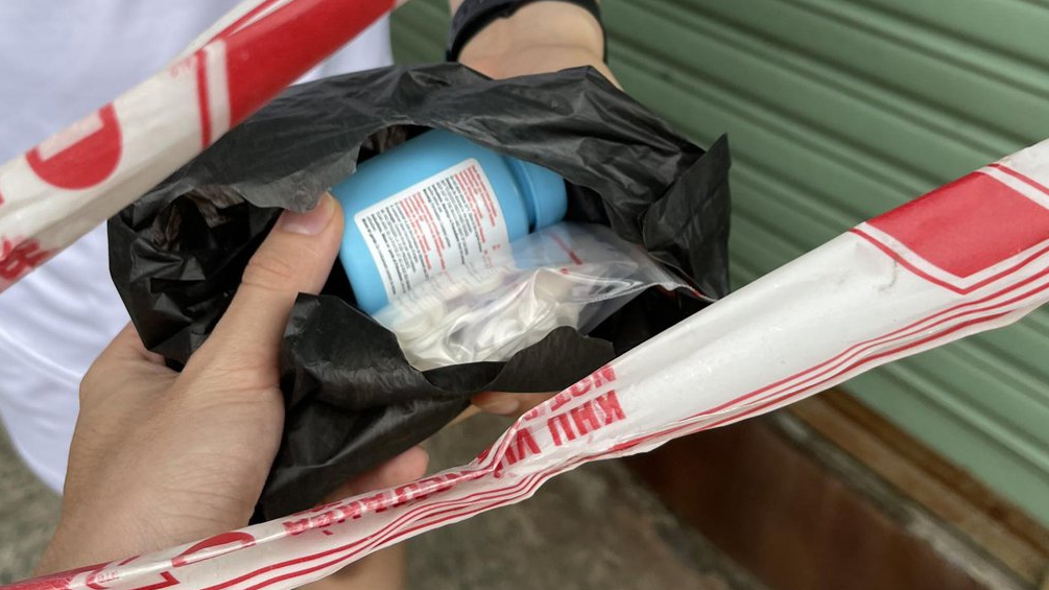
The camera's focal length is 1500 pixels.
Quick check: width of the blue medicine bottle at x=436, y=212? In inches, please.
Around 1.9 inches across.
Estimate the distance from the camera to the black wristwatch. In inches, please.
Its depth is about 26.1 inches.
